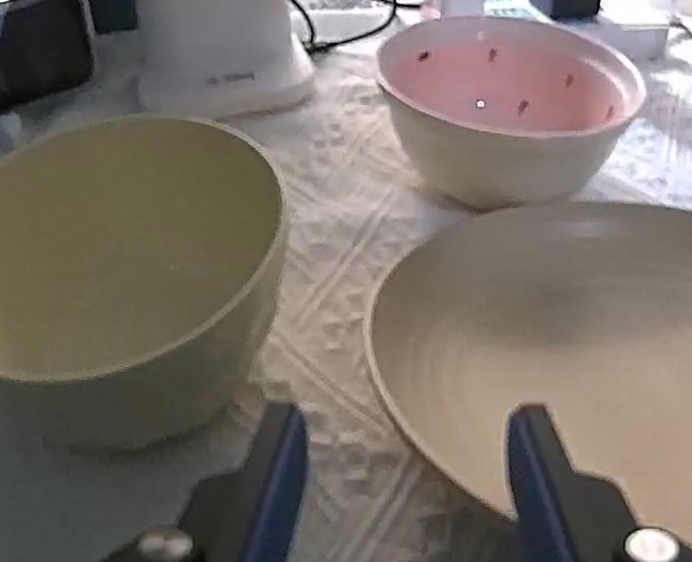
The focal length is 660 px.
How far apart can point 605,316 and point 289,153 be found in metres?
0.173

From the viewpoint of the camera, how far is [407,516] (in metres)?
0.187

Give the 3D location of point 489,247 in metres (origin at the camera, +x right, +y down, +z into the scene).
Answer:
(0.054, -0.013, 0.242)

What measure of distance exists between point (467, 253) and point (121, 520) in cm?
15.1

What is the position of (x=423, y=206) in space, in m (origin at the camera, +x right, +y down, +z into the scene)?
(0.034, -0.033, 0.289)

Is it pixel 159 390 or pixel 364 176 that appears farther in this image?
pixel 364 176

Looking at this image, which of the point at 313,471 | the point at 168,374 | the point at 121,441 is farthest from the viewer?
the point at 313,471

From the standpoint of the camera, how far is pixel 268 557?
8.7 centimetres

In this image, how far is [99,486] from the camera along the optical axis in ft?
0.634

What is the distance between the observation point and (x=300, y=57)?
373 mm

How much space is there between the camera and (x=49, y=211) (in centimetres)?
22.3

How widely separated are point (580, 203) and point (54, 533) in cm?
22.8

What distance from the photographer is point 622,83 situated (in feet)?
0.895

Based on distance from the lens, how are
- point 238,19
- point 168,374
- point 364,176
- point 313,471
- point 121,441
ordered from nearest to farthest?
point 168,374 → point 121,441 → point 313,471 → point 364,176 → point 238,19

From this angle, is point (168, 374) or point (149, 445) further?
point (149, 445)

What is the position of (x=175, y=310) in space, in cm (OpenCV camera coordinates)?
(-6.4, 1.1, 24.0)

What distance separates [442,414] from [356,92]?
22.9 centimetres

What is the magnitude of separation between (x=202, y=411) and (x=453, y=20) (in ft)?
0.754

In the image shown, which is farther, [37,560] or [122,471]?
[122,471]

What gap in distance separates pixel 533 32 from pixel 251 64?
16.0cm

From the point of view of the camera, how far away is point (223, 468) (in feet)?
0.652

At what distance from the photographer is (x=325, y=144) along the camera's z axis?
0.326m

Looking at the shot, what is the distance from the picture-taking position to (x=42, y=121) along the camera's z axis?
0.344m
